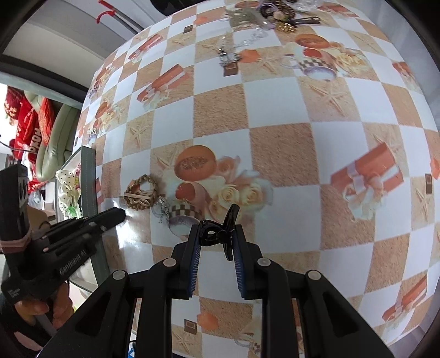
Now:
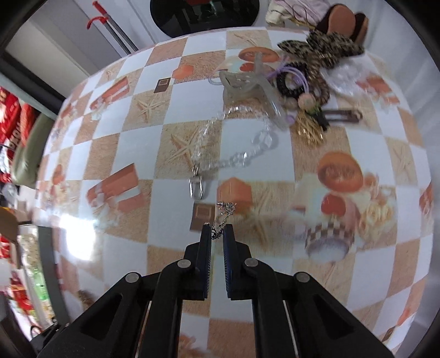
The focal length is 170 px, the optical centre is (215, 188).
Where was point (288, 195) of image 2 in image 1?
[280, 50]
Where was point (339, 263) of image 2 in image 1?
[333, 81]
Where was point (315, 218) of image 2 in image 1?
[302, 58]
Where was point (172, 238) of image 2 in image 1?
[212, 84]
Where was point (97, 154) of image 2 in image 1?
[144, 74]
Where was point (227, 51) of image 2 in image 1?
[226, 6]
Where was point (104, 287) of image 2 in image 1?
[150, 154]
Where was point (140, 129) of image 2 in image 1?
[178, 49]
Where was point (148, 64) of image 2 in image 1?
[172, 23]
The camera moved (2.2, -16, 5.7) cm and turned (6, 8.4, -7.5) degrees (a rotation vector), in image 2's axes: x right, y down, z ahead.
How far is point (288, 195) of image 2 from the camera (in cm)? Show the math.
In image 1: (280, 50)
Lens distortion: too large to triangulate
Estimated depth ~ 13.3 cm
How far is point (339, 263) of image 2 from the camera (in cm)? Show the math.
In image 1: (333, 81)
Lens distortion: too large to triangulate
Estimated depth ~ 11.0 cm
